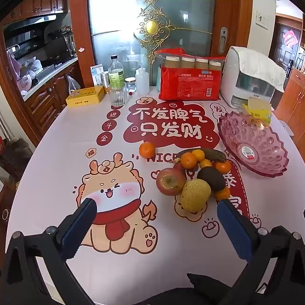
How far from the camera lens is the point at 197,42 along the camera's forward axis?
542mm

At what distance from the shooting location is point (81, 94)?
1.970 feet

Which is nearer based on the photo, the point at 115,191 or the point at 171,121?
the point at 115,191

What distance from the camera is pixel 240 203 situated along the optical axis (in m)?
0.306

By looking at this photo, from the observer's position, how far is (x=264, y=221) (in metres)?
0.263

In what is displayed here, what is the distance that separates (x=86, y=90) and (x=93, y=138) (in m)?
0.337

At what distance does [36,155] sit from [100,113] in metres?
0.316

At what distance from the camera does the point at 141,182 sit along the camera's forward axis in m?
0.357

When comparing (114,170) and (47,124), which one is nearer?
(114,170)

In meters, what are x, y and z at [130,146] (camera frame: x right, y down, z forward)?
(-0.067, -0.020, 0.436)

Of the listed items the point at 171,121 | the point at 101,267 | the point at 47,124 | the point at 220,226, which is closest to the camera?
the point at 101,267

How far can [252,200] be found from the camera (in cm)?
30.8

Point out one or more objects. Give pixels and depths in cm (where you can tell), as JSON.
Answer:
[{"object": "green cucumber", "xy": [212, 155], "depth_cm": 35.3}, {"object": "empty pink glass bowl", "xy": [253, 143]}, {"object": "red apple", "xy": [171, 181], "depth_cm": 30.0}, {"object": "yellow tin", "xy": [85, 96], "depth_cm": 58.2}, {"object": "yellow pear", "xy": [195, 195], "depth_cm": 26.4}, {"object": "dark avocado", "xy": [211, 178], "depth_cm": 29.7}]

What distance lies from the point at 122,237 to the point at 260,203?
369 millimetres

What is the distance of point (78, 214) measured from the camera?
8.2 centimetres

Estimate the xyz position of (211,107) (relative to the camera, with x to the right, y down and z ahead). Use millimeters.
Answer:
(259, -202, 583)

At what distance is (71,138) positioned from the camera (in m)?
0.468

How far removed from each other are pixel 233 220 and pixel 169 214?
245mm
